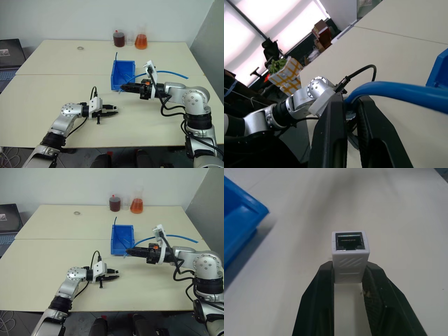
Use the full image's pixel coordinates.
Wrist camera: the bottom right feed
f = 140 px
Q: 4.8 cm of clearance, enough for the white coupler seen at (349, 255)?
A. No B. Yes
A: B.
